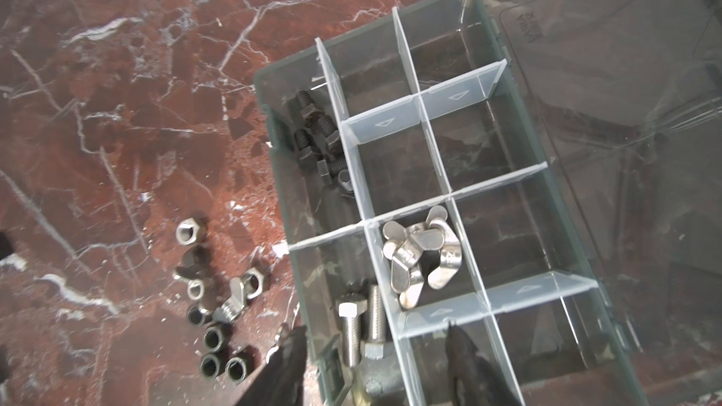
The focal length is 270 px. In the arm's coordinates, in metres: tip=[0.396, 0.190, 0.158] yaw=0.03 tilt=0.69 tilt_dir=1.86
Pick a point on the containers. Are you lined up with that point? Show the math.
Containers: pixel (275, 159)
Going straight down, the gripper lands at: (402, 286)
Error right in the image ≈ -0.098 m
Error up in the image ≈ 0.093 m
Image right, in the arm's axes = (cos(yaw), sin(yaw)) = (cos(0.03), sin(0.03)) = (1.000, 0.030)
Image up, in the arm's axes = (-sin(yaw), cos(yaw)) = (-0.030, 1.000)
Move = error right × image right + error up × image up = -0.098 × (1.000, 0.030) + 0.093 × (-0.030, 1.000) = (-0.101, 0.090) m
Goal = tip + move = (0.396, 0.190) + (-0.101, 0.090) = (0.295, 0.280) m
Distance to move = √((-0.101)² + 0.090²) = 0.135 m
Lined up (within 0.02 m)? 0.135 ≥ 0.02, so no
